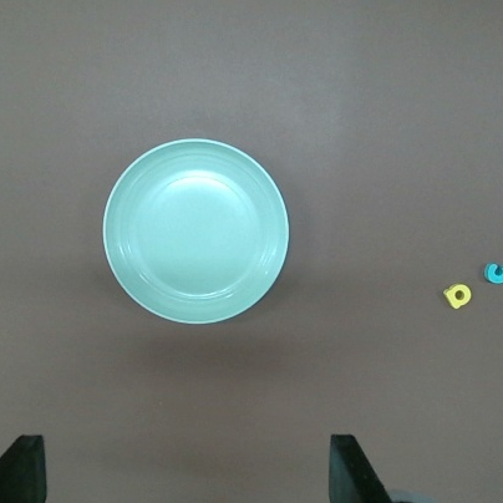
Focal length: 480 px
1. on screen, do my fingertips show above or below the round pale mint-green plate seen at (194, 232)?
Below.
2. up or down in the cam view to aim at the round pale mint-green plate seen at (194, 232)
Up.
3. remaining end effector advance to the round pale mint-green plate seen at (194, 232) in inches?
14.8 in.
